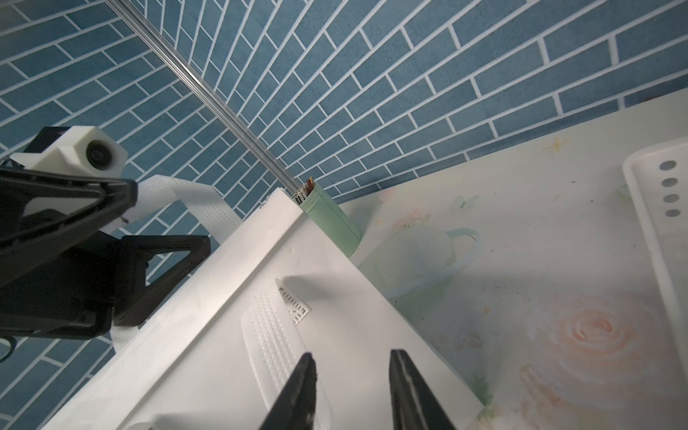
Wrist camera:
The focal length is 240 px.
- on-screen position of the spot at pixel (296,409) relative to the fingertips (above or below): below
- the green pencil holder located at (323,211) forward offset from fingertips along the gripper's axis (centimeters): 40
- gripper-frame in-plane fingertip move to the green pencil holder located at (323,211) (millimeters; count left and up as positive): [53, -117]
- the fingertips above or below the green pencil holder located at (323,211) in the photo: below
